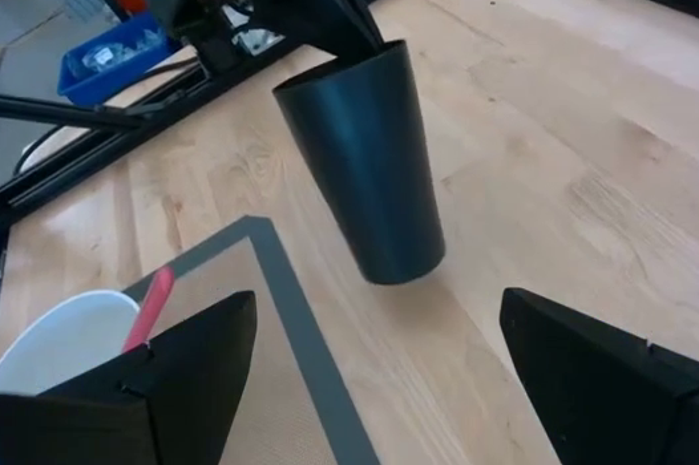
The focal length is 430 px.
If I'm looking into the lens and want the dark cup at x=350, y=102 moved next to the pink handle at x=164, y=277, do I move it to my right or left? Right.
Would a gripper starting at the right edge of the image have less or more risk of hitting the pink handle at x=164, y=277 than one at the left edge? Less.
